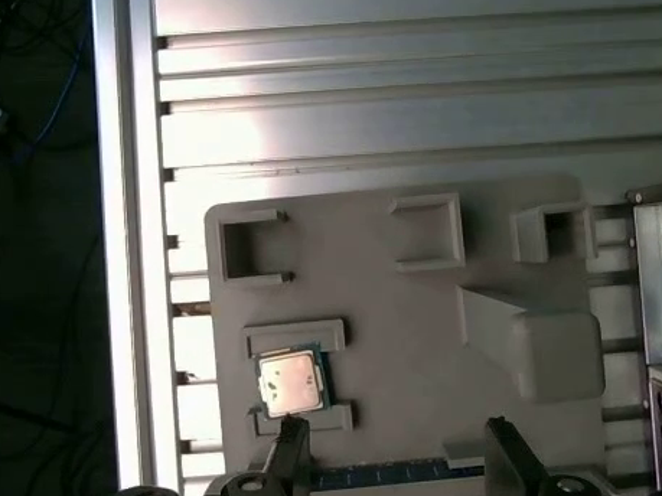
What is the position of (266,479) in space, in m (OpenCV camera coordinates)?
(-0.012, 0.043, 0.109)

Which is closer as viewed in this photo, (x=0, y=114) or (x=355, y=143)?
(x=355, y=143)

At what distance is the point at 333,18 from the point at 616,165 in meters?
0.189

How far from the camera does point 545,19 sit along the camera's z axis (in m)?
0.328

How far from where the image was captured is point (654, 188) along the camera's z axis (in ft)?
0.967

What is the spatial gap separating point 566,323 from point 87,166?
3.794ft

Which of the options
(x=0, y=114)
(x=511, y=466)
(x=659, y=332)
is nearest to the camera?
(x=511, y=466)

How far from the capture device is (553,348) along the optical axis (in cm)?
18.7

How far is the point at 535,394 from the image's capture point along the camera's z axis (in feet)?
0.615

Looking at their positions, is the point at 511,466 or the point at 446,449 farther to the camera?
the point at 446,449

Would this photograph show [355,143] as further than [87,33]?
No

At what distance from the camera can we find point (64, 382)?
3.867 feet

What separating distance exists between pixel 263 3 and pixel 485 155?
0.160 metres

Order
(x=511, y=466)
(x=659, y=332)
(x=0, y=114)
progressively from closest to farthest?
(x=511, y=466), (x=659, y=332), (x=0, y=114)

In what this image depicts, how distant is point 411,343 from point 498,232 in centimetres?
8.1

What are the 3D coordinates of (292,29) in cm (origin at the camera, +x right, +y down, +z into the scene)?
(-2.3, -13.0, 33.4)

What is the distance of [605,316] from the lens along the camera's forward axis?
1.076 ft

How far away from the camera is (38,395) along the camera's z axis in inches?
46.49

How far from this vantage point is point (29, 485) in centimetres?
118.9

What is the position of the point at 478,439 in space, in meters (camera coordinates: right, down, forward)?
(0.084, 0.109, 0.326)

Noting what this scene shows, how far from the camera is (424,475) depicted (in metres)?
0.311

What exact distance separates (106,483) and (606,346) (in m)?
1.128

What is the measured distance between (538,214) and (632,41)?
0.139 metres
